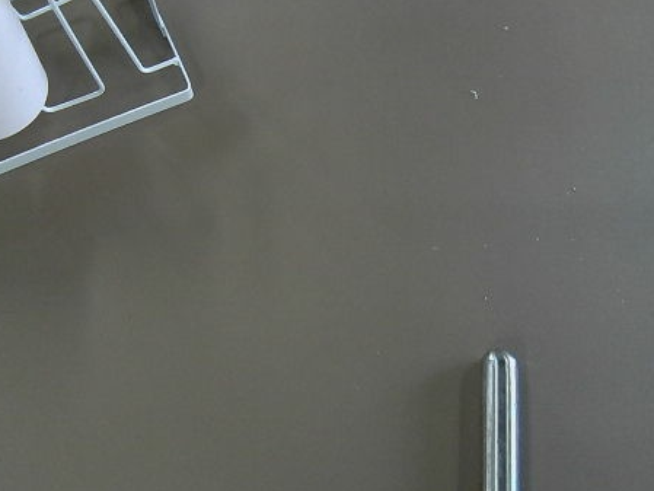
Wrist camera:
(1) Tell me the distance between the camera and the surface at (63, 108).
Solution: 485 millimetres
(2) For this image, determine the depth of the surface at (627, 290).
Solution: 479 millimetres
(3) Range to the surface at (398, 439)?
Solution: 445 millimetres
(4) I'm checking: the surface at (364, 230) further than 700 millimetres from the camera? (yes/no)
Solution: no
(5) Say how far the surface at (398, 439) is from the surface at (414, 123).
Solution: 225 millimetres
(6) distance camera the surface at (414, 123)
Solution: 500 millimetres
